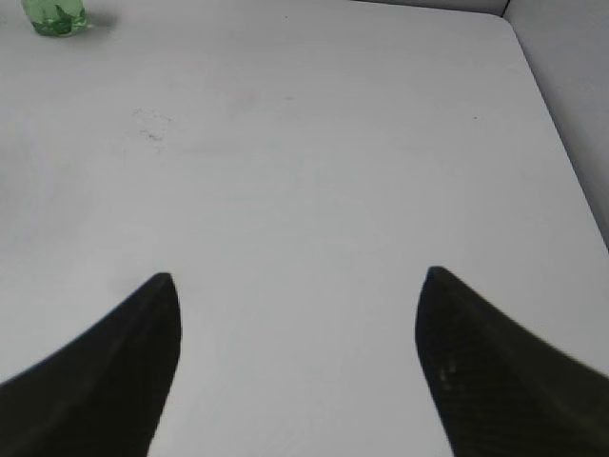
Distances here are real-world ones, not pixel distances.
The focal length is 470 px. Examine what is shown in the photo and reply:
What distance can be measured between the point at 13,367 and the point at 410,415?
0.821 ft

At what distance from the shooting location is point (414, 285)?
0.353 meters

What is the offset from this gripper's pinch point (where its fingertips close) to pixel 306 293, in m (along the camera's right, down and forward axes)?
(0.001, 0.035, 0.220)

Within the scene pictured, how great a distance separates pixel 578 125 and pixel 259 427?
1.367 feet

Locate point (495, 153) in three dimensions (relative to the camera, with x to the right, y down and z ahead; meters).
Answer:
(0.182, -0.055, 0.452)

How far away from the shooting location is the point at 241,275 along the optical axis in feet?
1.139

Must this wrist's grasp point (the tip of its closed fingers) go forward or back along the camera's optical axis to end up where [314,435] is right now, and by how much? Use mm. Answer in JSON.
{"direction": "forward", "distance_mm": 161}

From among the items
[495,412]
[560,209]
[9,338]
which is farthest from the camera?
[560,209]

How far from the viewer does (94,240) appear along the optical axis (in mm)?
358

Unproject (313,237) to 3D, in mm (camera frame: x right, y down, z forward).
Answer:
(6, 21, 374)

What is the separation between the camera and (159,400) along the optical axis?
0.345 ft

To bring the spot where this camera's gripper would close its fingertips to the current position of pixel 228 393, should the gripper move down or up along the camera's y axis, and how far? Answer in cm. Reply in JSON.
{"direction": "down", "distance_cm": 8.9}

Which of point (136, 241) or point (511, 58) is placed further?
point (511, 58)

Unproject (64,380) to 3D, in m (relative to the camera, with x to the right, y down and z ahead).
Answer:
(-0.038, 0.026, 0.073)

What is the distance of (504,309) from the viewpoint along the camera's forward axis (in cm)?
34.5

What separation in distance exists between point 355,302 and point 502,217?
15.8cm

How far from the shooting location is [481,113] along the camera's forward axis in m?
0.490

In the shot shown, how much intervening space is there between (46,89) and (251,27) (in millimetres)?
239

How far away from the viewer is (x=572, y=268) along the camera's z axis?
1.225 feet

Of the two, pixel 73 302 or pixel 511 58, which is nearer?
pixel 73 302

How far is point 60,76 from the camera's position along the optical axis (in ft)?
1.582

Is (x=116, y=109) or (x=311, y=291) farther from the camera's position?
(x=116, y=109)

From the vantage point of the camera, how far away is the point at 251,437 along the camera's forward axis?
279 mm

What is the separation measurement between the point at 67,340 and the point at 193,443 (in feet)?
0.358

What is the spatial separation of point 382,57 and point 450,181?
20.0 cm

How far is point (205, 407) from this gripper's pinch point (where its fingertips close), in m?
0.201

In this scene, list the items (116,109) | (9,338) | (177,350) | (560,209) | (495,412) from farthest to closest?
(116,109) → (560,209) → (9,338) → (177,350) → (495,412)
